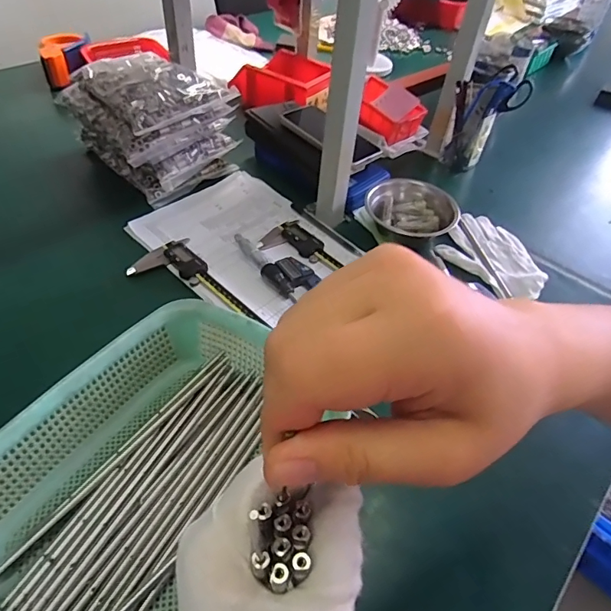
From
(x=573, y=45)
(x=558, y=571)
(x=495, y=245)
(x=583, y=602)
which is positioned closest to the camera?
(x=558, y=571)

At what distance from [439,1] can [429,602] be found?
1283mm

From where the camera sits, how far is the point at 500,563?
1.315ft

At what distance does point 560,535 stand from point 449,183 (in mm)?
572

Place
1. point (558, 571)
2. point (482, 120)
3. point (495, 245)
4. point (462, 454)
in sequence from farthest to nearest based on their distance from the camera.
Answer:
point (482, 120) > point (495, 245) > point (558, 571) > point (462, 454)

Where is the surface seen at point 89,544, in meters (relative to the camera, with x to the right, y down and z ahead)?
(-0.166, 0.183, 0.357)

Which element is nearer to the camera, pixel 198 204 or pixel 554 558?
pixel 554 558

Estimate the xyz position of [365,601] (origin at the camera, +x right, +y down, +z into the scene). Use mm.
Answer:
(48, 238, 375)

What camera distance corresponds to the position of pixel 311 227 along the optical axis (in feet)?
2.127

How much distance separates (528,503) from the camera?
431 millimetres

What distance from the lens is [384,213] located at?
66.2 centimetres

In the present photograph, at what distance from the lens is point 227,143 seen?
70.4cm

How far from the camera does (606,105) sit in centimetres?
99.9

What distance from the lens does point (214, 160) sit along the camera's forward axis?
28.02 inches

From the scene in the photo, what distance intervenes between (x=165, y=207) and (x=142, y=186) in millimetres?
49

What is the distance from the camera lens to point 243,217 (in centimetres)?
65.7

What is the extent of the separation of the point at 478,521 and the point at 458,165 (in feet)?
1.859

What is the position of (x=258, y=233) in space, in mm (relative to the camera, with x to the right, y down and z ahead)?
(-64, -97, 634)

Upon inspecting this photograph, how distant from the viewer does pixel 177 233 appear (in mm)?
630

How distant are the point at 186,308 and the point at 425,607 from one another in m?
0.331

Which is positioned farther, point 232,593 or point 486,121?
point 486,121

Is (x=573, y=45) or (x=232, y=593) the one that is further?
(x=573, y=45)
